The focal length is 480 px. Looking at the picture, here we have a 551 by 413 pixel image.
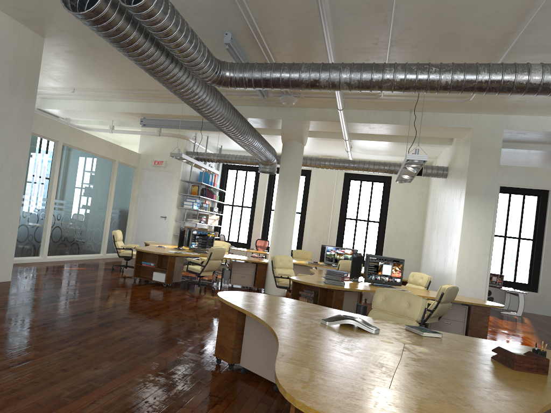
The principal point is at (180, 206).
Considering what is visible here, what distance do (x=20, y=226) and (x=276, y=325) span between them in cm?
846

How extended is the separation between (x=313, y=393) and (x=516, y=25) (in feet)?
19.5

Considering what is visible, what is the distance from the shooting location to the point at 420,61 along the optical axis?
7.46m

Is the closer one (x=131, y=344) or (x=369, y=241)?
(x=131, y=344)

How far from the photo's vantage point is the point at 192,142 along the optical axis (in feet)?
51.0

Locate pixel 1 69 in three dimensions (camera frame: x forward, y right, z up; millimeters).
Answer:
(7792, -2920, 2236)

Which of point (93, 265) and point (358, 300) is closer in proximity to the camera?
point (358, 300)

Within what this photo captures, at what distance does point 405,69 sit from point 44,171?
8499mm

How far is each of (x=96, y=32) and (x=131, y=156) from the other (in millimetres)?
10559

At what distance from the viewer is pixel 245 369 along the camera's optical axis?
4.92m

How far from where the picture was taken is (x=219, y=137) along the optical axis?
16.4 metres

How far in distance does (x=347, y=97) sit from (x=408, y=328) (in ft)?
20.6

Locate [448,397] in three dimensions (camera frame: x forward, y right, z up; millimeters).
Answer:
(2555, 1437, -1024)

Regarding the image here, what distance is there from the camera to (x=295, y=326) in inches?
156

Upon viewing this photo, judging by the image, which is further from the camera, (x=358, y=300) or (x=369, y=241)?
(x=369, y=241)

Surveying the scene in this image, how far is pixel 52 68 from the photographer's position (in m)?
10.6

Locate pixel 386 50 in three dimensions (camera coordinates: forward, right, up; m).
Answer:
(7.22, 3.12, 2.36)

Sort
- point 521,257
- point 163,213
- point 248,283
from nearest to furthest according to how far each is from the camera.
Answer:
point 248,283
point 163,213
point 521,257

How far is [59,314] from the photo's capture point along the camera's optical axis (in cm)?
647

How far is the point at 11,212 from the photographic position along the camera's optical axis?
27.5 ft

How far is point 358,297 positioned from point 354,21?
6.03 meters

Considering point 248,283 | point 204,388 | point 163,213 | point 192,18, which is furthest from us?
point 163,213

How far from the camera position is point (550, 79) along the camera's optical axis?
16.8ft
